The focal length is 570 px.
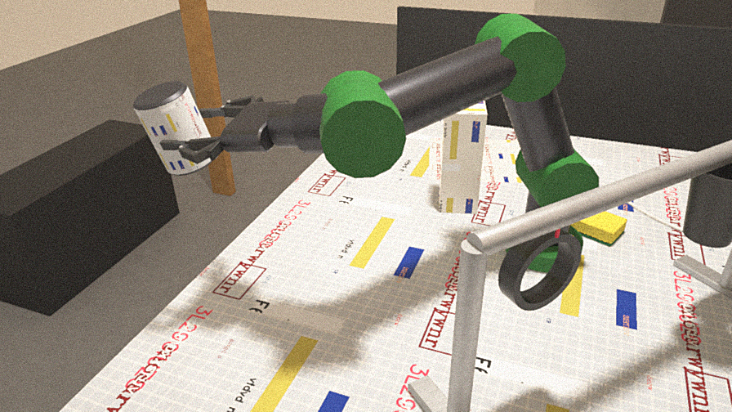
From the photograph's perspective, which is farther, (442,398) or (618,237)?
(618,237)

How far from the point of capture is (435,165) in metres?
1.23

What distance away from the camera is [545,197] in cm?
83.4

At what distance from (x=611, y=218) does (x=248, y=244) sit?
0.63 meters

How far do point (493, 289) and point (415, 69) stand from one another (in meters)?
0.37

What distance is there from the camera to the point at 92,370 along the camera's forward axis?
6.072 ft

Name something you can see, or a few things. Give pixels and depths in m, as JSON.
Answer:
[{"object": "box", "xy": [462, 160], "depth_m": 1.002}, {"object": "can", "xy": [171, 122], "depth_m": 0.732}, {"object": "sponge", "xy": [602, 227], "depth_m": 0.957}]

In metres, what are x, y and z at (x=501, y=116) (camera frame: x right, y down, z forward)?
(0.400, -0.265, 1.676)

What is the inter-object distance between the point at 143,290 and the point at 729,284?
1.96 metres

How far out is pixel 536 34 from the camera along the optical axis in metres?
0.71

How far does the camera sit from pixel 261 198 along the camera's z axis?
9.165 ft

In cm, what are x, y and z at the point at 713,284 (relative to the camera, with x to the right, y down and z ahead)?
(52.7, 12.0, 85.9)

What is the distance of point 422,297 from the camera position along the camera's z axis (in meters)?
0.86

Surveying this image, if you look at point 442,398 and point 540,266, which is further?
point 540,266

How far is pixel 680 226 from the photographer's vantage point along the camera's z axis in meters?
1.01

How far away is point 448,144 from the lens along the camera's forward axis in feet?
3.24

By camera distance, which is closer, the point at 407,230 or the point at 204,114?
the point at 204,114

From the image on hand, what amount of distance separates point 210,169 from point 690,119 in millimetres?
2063
